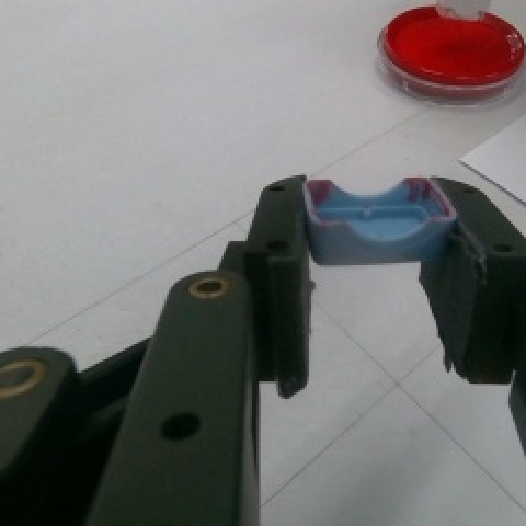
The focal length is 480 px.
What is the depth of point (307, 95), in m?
0.247
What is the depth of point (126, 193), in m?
0.203
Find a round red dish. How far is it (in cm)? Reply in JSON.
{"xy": [452, 51], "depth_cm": 25.3}
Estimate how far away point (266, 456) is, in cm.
14.1
